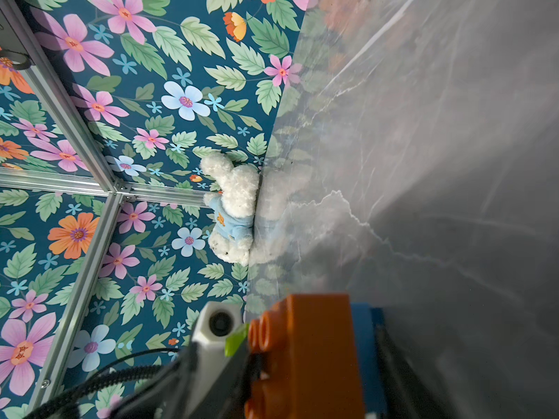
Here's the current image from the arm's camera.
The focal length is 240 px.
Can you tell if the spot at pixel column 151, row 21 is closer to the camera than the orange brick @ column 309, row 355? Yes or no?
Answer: No.
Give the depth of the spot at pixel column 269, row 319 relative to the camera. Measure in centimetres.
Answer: 8.0
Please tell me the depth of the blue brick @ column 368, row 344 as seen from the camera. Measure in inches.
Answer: 3.2
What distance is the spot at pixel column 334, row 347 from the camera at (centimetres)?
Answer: 6.7
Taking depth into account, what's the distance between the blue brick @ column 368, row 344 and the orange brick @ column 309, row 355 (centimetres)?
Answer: 3.0
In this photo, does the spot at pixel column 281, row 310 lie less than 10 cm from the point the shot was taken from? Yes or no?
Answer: Yes.
